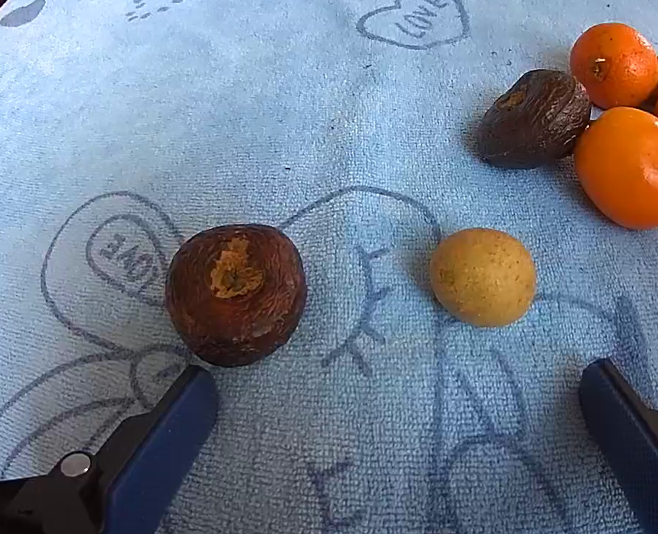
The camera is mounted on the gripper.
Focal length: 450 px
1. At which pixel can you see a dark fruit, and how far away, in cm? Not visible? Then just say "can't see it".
534,118, 12.3 cm
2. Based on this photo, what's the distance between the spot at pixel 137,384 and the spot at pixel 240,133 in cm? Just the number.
10.3
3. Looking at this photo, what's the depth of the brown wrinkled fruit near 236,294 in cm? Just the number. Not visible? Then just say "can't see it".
10.9
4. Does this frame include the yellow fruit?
yes
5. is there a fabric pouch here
no
